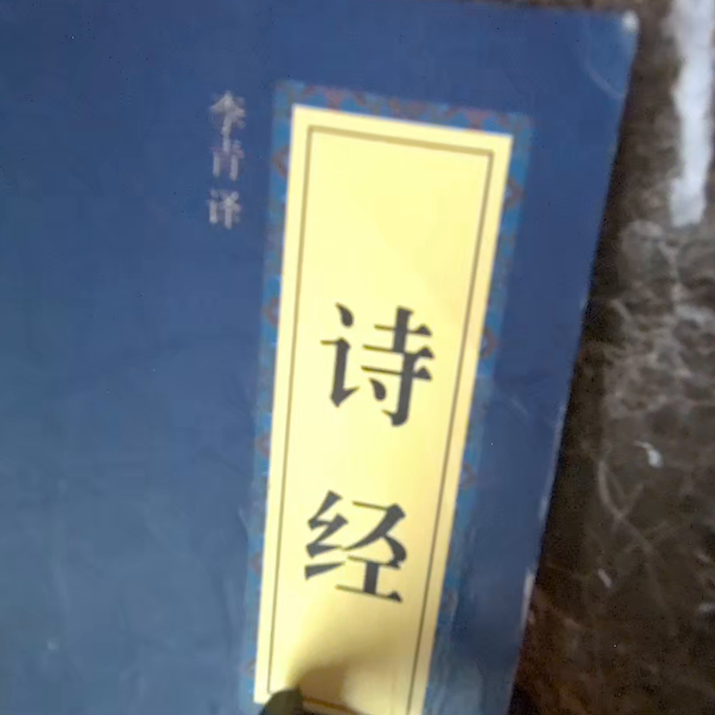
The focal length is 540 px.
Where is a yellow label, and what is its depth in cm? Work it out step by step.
Location: (381, 414)
Endpoints: (317, 712), (403, 119)
Size in pixels = sqrt((403 - 317)^2 + (712 - 119)^2) = 599 px
Real size: about 8.9 cm
Depth = focal length * real size / size in pixels = 540 * 8.9 / 599 = 8.0 cm
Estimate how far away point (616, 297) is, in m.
0.084
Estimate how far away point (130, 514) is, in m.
0.093
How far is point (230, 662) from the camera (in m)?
0.099
